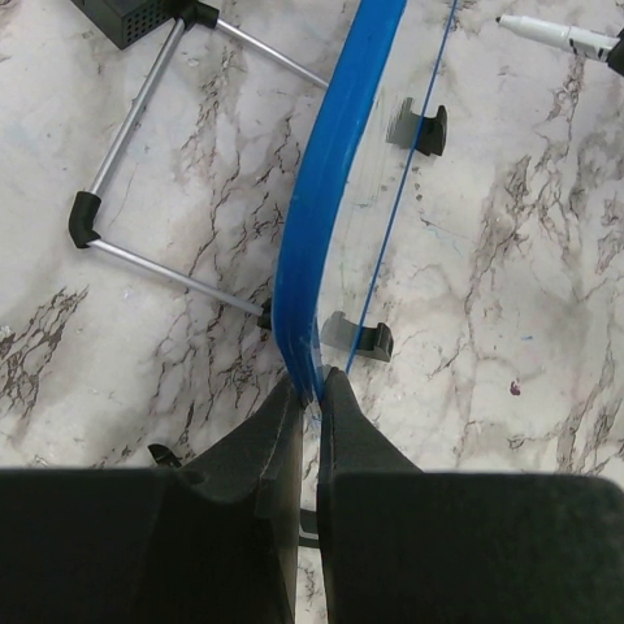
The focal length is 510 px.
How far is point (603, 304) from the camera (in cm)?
37.1
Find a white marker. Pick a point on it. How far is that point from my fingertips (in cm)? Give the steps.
Where the fingertips would meet: at (315, 383), depth ≈ 14.9 cm
White marker: at (575, 39), depth ≈ 21.4 cm
Ahead = object depth − fingertip depth = 21.4 − 14.9 = 6.5 cm
Right of the fingertips ≈ 10.7 cm
Down from the fingertips ≈ -13.7 cm
Straight-line distance = √(ahead² + right² + down²) = √(6.5² + 10.7² + (-13.7)²) = 18.6 cm
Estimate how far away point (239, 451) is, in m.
0.086
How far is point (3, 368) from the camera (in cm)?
22.1
